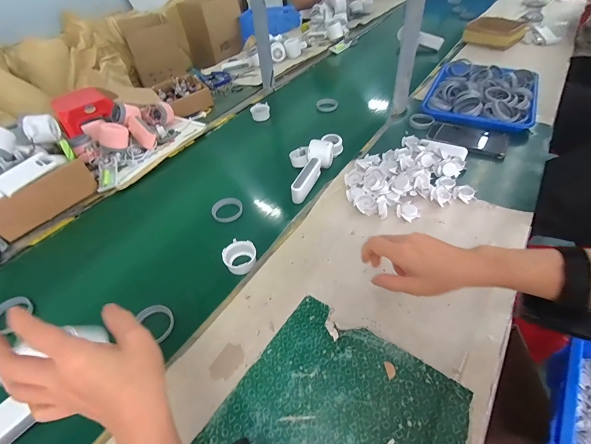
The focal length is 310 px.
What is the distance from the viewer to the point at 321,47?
3.942ft

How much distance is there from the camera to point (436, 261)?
345 mm

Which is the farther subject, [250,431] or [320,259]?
[320,259]

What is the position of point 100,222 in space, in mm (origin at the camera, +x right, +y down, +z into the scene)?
(-425, 1, 671)

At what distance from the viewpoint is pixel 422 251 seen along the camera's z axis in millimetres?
353

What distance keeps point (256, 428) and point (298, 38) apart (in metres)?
1.196

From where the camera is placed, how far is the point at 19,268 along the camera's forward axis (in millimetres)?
571

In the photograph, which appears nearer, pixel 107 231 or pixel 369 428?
pixel 369 428

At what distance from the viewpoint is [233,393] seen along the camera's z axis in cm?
36.7

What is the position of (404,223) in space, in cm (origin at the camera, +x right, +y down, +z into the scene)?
(19.1, 0.3, 54.1)

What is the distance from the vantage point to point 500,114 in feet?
2.306

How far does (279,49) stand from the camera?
1.106m

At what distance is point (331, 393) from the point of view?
362 millimetres

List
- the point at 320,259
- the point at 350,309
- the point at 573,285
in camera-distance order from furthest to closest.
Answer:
the point at 320,259, the point at 350,309, the point at 573,285

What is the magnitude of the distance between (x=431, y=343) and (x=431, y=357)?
19 millimetres

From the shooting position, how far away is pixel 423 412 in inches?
13.38

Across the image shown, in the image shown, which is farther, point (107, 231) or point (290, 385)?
point (107, 231)

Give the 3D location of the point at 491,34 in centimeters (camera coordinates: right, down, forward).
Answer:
(66.5, -63.6, 104.5)

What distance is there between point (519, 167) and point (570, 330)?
408 mm

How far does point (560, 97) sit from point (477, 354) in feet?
2.579

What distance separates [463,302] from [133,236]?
2.246 ft

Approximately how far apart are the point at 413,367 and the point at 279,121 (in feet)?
3.025

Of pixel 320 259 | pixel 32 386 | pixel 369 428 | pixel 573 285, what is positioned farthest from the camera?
pixel 320 259
